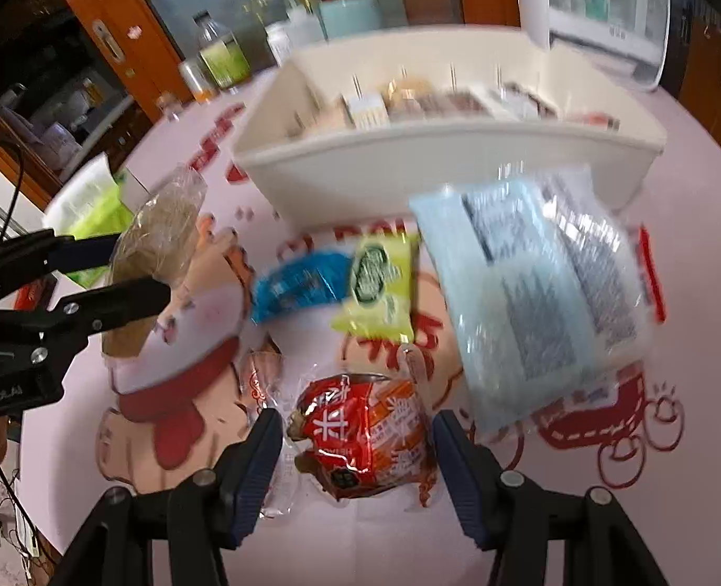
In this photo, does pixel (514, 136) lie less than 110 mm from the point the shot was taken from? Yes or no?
no
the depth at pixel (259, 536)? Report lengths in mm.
146 mm
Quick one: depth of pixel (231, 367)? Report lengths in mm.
208 mm
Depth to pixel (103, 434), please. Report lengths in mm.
205 mm
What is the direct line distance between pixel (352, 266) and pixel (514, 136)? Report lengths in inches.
5.1 in
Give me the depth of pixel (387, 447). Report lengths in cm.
9.3 cm
